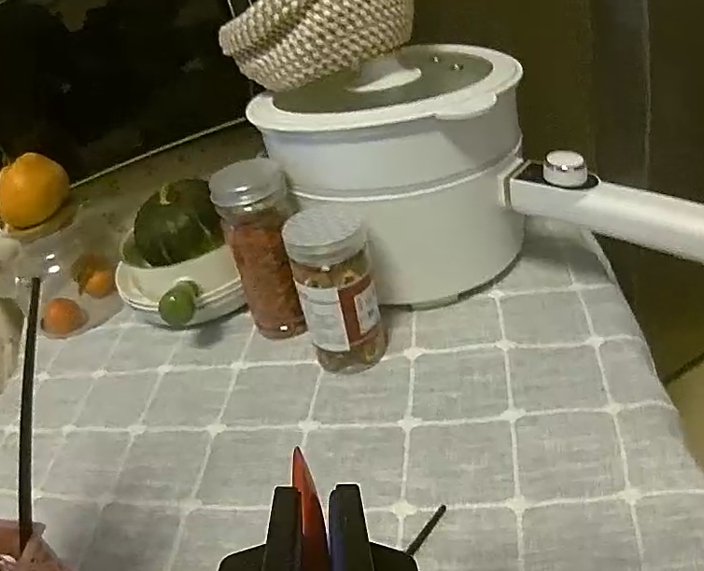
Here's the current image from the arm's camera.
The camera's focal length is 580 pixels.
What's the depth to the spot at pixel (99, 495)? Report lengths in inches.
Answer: 14.7
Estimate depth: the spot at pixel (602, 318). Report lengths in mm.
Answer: 431
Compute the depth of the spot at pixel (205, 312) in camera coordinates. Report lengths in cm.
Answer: 50.7
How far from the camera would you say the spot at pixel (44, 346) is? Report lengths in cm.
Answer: 55.0
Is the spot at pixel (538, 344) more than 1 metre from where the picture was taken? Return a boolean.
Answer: false
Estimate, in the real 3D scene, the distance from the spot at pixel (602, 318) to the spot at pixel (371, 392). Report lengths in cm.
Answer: 19.5
